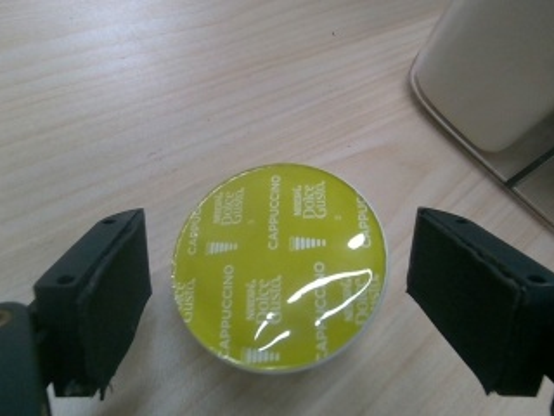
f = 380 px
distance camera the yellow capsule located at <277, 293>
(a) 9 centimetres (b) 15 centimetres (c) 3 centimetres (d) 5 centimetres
a
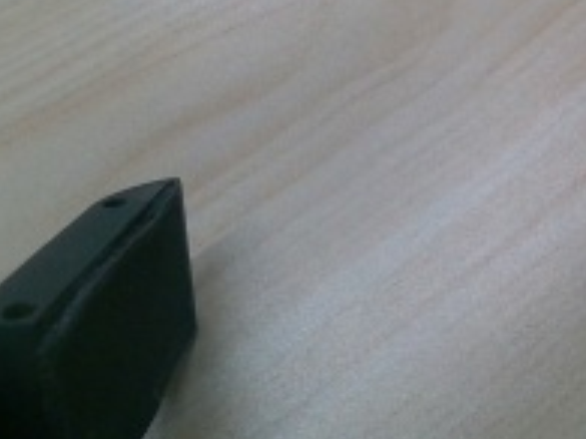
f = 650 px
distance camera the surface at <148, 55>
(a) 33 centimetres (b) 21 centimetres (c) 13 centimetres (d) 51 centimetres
c
